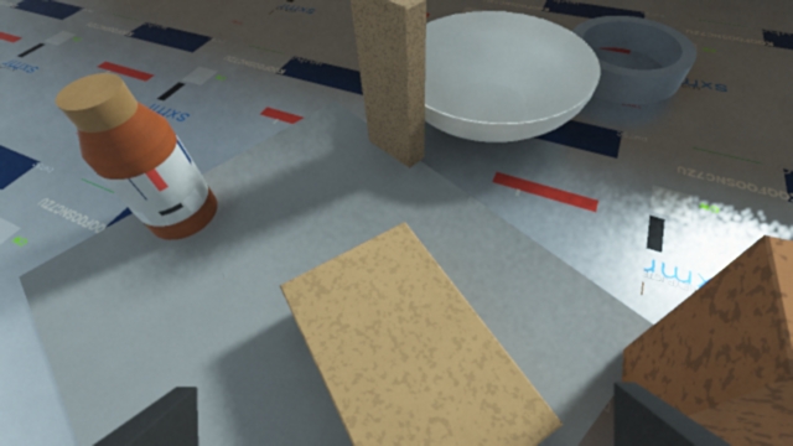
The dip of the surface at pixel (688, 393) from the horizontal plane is 90 deg.
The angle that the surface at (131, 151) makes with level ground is 63 deg.
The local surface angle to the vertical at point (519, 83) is 65 deg.
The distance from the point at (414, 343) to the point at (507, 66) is 264 mm.
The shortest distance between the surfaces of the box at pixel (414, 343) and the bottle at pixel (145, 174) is 92 mm.
